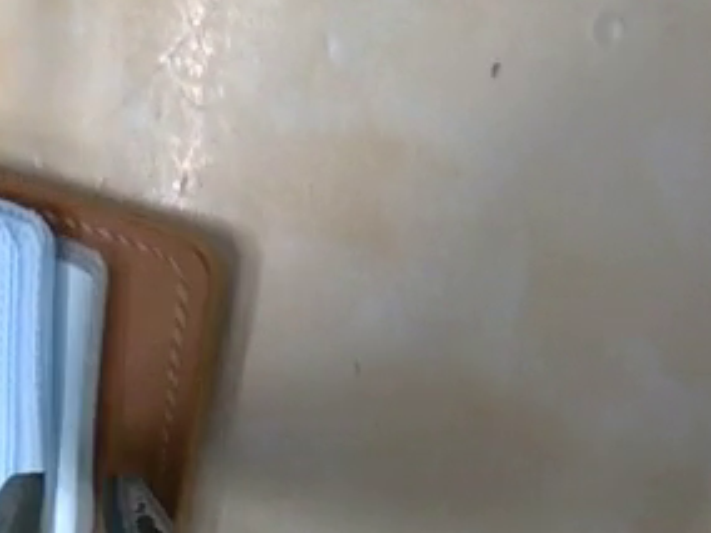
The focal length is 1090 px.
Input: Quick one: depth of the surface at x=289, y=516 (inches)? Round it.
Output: The surface at x=289, y=516 sits about 6 inches away.
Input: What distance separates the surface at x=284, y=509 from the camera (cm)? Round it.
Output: Somewhere near 14 centimeters.
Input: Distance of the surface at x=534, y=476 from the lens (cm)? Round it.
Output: Somewhere near 13 centimeters.
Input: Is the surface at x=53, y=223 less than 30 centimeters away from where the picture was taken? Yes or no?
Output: Yes
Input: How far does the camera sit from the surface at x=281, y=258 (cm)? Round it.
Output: Around 13 centimeters.
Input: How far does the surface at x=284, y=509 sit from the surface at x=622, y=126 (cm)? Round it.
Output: About 6 centimeters, straight-line.
